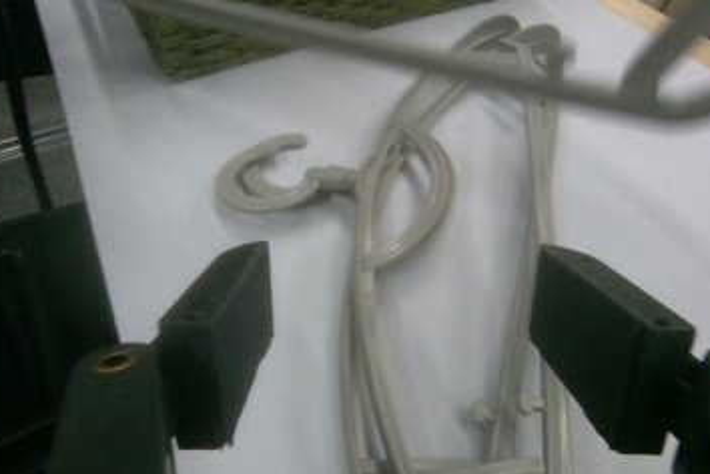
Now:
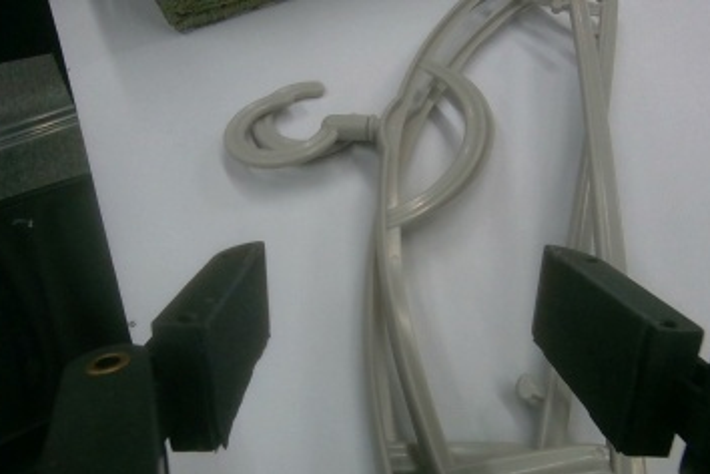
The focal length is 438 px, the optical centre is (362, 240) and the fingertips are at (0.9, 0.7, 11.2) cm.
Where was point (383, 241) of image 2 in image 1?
[359, 281]
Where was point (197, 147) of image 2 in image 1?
[189, 191]
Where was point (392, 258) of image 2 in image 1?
[365, 297]
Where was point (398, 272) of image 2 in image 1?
[371, 309]
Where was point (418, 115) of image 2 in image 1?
[390, 168]
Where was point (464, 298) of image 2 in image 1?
[428, 333]
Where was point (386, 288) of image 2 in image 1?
[360, 322]
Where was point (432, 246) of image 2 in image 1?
[401, 285]
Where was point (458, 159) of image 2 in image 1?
[425, 208]
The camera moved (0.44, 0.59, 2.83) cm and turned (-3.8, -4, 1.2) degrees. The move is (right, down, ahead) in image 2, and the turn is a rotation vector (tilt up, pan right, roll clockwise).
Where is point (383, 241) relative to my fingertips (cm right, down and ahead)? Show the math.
Same point in image 1: (359, 281)
Lens distortion: small
Without the rotation = (359, 281) rotated by (3.8, 4, -1.2) degrees = (390, 252)
Disparity in y = 252 - 241 = 11 px
Pixels from centre = 252 - 240 = 12 px
Depth = (focal length * move down - pixels from centre * move ahead) / disparity = (438 * 0.59 - 12 * 2.83) / 11 = (258.42 - 33.96) / 11 = 224.46 / 11 = 20.4 cm
Right of the camera = (x - centre x) * depth / focal length = (383 - 362) * 20.4 / 438 = 1.0 cm
Down from the camera = (y - centre y) * depth / focal length = (241 - 240) * 20.4 / 438 = 0.0 cm
From the fingertips = (right, down, depth) - fingertips = (1.0, 0.0, 20.4) - (0.9, 0.7, 11.2) = (0.1, -0.7, 9.2) cm
Would closing now pinch that exact spot? no
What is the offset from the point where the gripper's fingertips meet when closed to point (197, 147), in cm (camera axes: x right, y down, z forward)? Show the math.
Same point in image 1: (189, 191)
Lens distortion: small
Without the rotation = (189, 191) rotated by (3.8, 4, -1.2) degrees = (221, 166)
Disparity in x = 221 - 197 = 24 px
Pixels from centre = 221 - 362 = -141 px
Depth = (focal length * move right - pixels from centre * move ahead) / disparity = (438 * 0.44 - (-141) * 2.83) / 24 = (192.72 - (-399.03)) / 24 = 591.75 / 24 = 24.7 cm
Right of the camera = (x - centre x) * depth / focal length = (197 - 362) * 24.7 / 438 = -9.3 cm
Down from the camera = (y - centre y) * depth / focal length = (147 - 240) * 24.7 / 438 = -5.2 cm
From the fingertips = (right, down, depth) - fingertips = (-9.3, -5.2, 24.7) - (0.9, 0.7, 11.2) = (-10.2, -5.9, 13.5) cm
Would closing now pinch that exact spot? no
